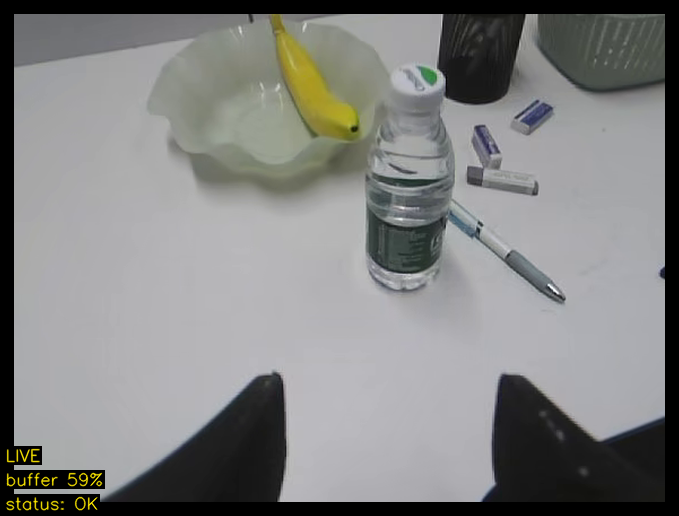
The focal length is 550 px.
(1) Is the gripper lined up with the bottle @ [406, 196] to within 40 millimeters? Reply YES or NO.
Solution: YES
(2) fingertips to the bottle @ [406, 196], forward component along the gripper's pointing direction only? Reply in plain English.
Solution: Along the tool axis, the bottle @ [406, 196] sits beyond the tool tip by 235 millimeters.
